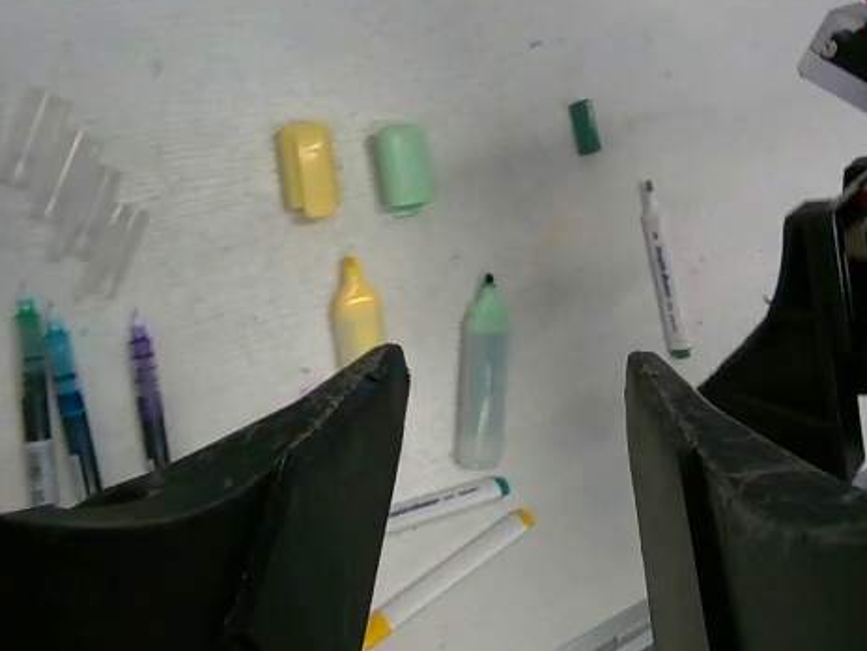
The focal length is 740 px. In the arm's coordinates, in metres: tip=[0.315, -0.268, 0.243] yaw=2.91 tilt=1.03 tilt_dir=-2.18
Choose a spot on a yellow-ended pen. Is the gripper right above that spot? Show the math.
Yellow-ended pen: at (475, 552)
Spot straight below the gripper: (276, 333)
Offset right in the picture ~ 0.104 m
Offset up in the picture ~ -0.117 m
Picture right, in the arm's axes = (cos(yaw), sin(yaw)) = (cos(2.91), sin(2.91)) = (-0.973, 0.230)
Picture up, in the arm's axes = (-sin(yaw), cos(yaw)) = (-0.230, -0.973)
Move = offset right * picture right + offset up * picture up = 0.104 * (-0.973, 0.230) + (-0.117) * (-0.230, -0.973) = (-0.074, 0.138) m
Target = tip + move = (0.315, -0.268) + (-0.074, 0.138) = (0.241, -0.130) m
Length of the move = sqrt((-0.074)**2 + 0.138**2) = 0.157 m
Lined up (within 0.02 m)? 0.157 >= 0.02, so no
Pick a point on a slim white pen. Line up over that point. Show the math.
Slim white pen: at (651, 212)
Spot straight below the gripper: (276, 333)
Offset right in the picture ~ 0.218 m
Offset up in the picture ~ 0.072 m
Picture right, in the arm's axes = (cos(yaw), sin(yaw)) = (cos(2.91), sin(2.91)) = (-0.973, 0.230)
Picture up, in the arm's axes = (-sin(yaw), cos(yaw)) = (-0.230, -0.973)
Move = offset right * picture right + offset up * picture up = 0.218 * (-0.973, 0.230) + 0.072 * (-0.230, -0.973) = (-0.229, -0.020) m
Target = tip + move = (0.315, -0.268) + (-0.229, -0.020) = (0.086, -0.288) m
Length of the move = sqrt((-0.229)**2 + (-0.020)**2) = 0.230 m
Lined up before moving (within 0.02 m)? 0.230 >= 0.02, so no
